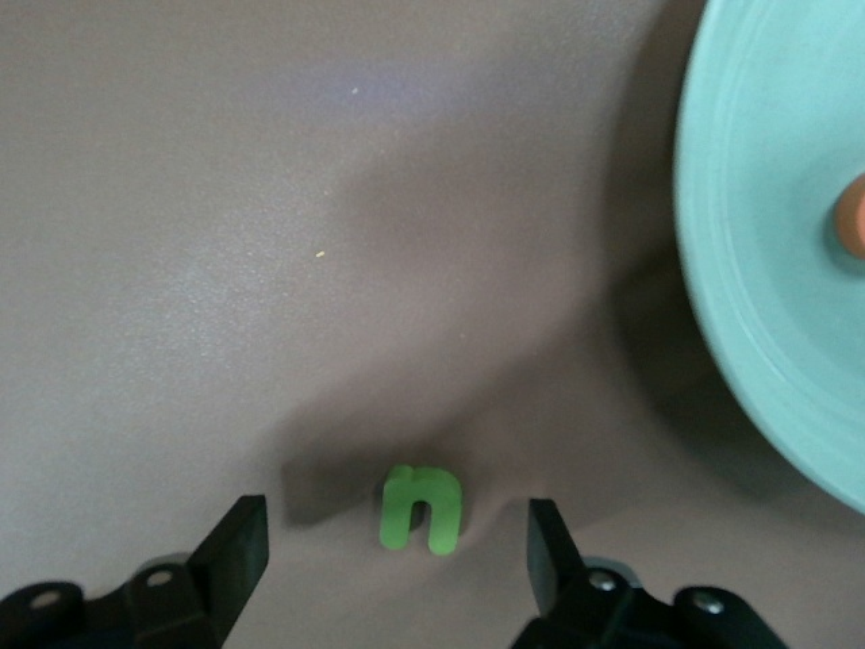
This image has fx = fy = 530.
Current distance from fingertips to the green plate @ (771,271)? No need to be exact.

Approximately 13 cm.

